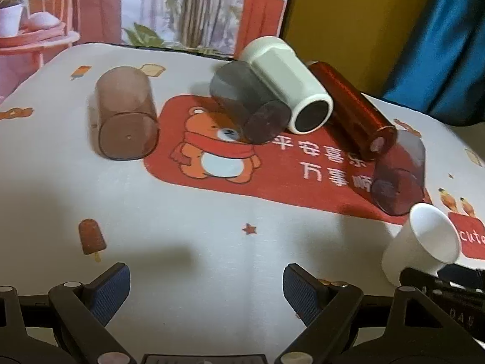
The brown translucent cup at (125,105) is approximately 6 cm in width.
Seen from the camera, the brown translucent cup at (125,105) lies at a depth of 28 cm.
